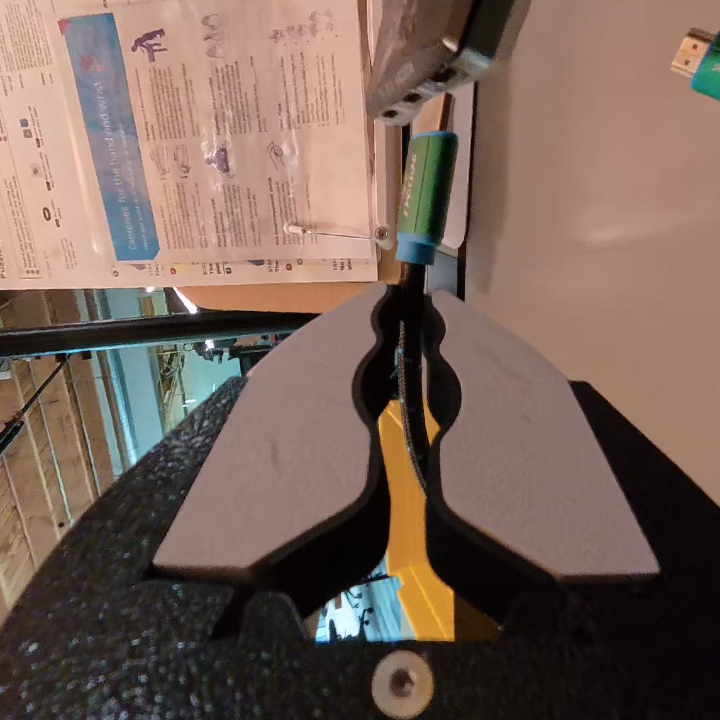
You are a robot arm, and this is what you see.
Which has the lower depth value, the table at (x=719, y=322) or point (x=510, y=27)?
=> Going with point (x=510, y=27).
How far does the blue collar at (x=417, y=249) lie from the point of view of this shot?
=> It's roughly 126 millimetres from the lens.
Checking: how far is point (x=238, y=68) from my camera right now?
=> I'd say 432 millimetres.
